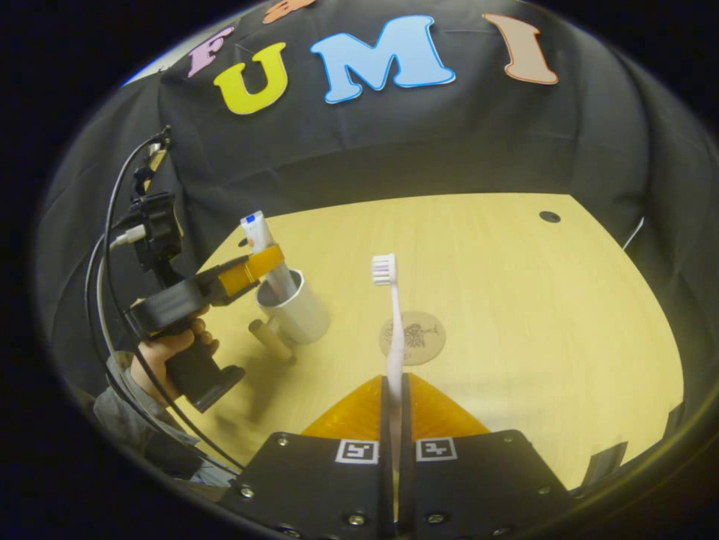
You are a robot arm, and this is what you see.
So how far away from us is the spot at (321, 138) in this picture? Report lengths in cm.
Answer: Measured from the camera, the spot at (321, 138) is 61.2 centimeters away.
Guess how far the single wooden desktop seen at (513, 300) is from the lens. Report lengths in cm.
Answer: The single wooden desktop seen at (513, 300) is at a depth of 31.6 centimeters.
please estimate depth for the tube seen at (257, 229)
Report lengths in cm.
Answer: From the lens, the tube seen at (257, 229) is about 25.1 centimeters away.
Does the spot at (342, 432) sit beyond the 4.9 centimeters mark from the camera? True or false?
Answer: true
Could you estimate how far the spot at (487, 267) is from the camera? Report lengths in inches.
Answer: Along the camera's viewing axis, the spot at (487, 267) is 15.3 inches out.
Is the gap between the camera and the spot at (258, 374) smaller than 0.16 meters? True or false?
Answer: false
